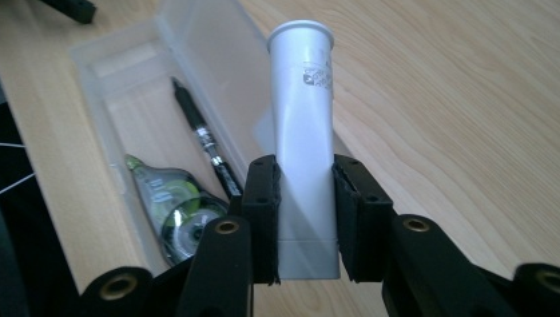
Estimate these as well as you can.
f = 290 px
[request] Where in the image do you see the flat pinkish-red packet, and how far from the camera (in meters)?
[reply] I don't see any flat pinkish-red packet in this image.
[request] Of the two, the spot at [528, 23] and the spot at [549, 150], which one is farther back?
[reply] the spot at [528, 23]
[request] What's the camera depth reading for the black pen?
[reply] 0.207m
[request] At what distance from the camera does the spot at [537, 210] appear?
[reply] 0.202m
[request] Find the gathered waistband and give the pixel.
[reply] I can't find the gathered waistband in this picture.
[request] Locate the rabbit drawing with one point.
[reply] I can't see the rabbit drawing here.
